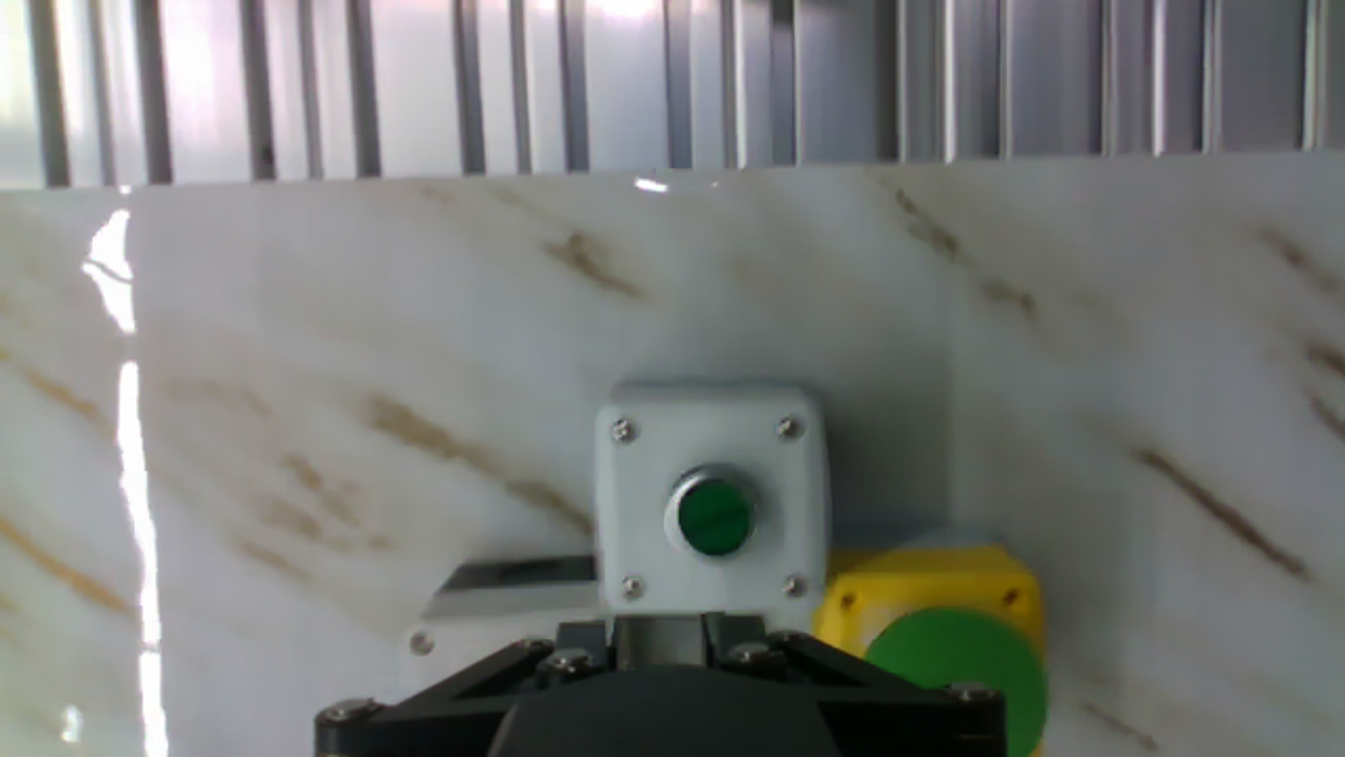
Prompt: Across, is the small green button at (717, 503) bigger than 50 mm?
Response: no

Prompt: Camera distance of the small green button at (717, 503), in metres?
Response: roughly 0.300 m

